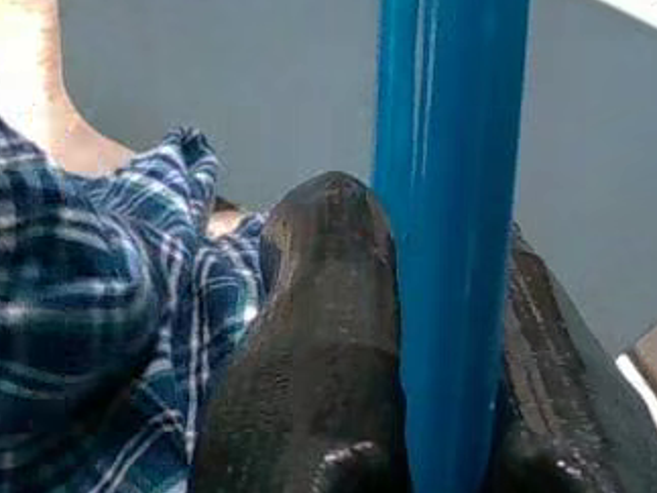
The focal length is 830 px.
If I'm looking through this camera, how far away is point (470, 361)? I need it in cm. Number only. 6
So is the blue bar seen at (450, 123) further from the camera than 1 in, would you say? yes
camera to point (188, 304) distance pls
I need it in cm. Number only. 17
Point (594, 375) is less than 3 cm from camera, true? no
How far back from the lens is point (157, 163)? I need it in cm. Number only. 22
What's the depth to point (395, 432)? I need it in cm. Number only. 6
